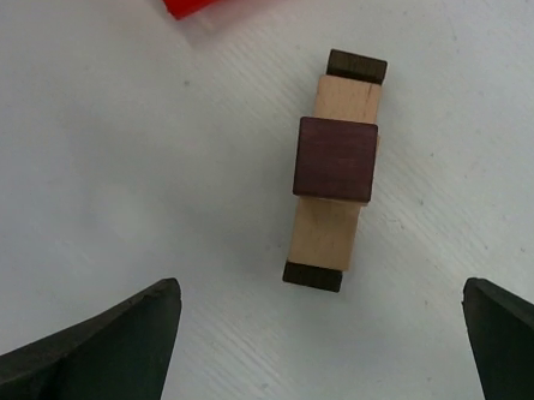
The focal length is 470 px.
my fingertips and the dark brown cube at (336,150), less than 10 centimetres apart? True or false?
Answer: True.
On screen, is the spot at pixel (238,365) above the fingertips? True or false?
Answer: False.
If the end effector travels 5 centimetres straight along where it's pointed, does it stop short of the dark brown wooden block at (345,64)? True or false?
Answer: True.
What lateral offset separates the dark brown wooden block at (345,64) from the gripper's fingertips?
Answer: 0.9 centimetres right.
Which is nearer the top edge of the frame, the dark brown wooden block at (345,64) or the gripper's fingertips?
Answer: The dark brown wooden block at (345,64).
